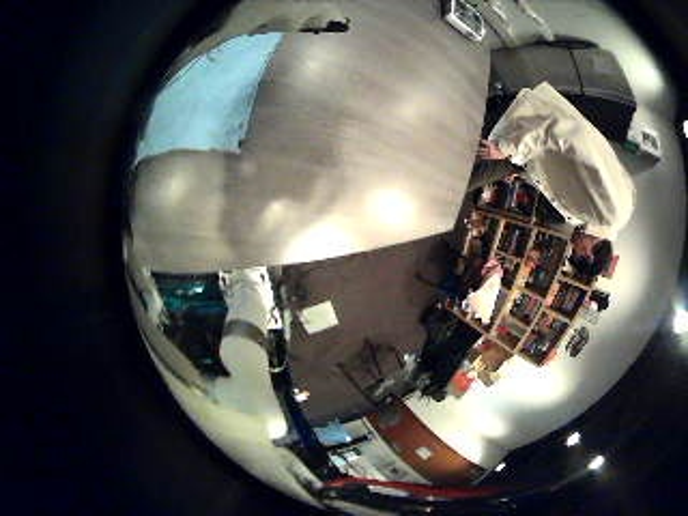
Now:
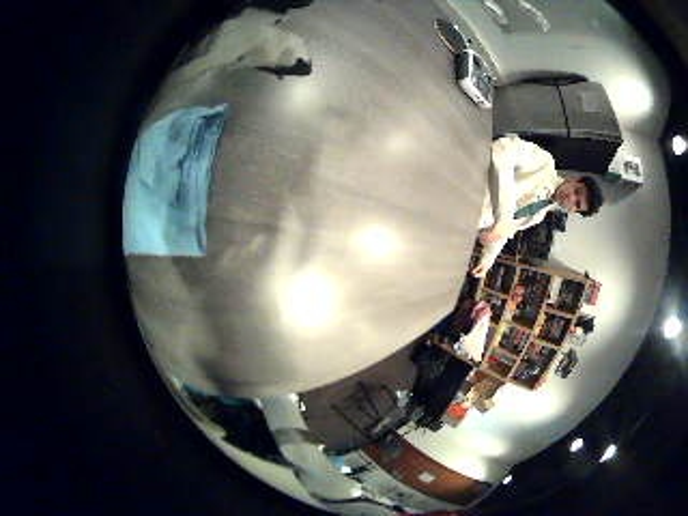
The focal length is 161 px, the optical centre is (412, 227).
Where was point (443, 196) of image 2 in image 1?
[431, 93]
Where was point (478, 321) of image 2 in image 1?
[488, 278]
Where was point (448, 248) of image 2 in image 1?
[440, 146]
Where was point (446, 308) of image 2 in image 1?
[442, 220]
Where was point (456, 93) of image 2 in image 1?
[443, 25]
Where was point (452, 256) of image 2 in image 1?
[446, 158]
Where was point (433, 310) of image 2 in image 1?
[426, 213]
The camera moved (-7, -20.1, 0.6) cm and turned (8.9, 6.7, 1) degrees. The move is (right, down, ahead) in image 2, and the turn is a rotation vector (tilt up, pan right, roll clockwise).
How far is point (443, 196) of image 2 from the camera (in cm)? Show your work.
Same point in image 1: (431, 93)
Lens distortion: too large to triangulate
Depth by eye ~ 36.1 cm
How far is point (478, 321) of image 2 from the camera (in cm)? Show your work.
Same point in image 1: (488, 278)
Lens distortion: too large to triangulate
Depth by eye ~ 119.1 cm
